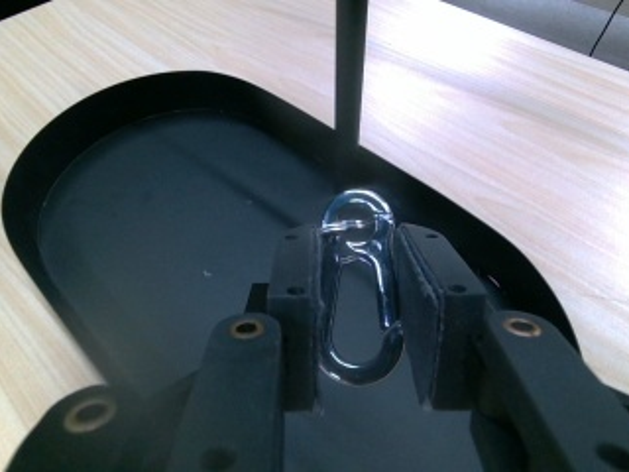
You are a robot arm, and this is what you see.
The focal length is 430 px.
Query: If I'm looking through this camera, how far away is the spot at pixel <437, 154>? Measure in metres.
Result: 0.261 meters
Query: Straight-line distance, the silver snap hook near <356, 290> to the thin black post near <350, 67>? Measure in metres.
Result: 0.100 meters
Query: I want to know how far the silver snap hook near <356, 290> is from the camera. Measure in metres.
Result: 0.205 meters
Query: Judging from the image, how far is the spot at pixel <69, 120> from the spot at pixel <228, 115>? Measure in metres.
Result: 0.094 meters
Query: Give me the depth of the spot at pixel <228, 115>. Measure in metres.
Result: 0.284 meters
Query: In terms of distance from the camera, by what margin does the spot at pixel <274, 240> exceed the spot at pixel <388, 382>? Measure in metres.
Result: 0.045 meters
